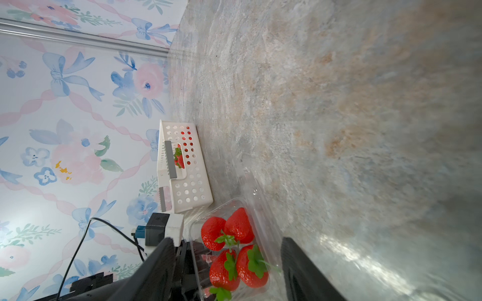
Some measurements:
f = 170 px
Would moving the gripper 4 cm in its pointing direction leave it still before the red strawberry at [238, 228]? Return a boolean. True
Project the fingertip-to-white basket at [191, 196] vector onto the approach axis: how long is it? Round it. About 20 cm.
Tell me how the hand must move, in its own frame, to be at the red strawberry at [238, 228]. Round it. Right by 1 cm; down by 9 cm; forward by 9 cm.
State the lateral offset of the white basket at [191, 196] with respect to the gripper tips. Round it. Left by 8 cm.
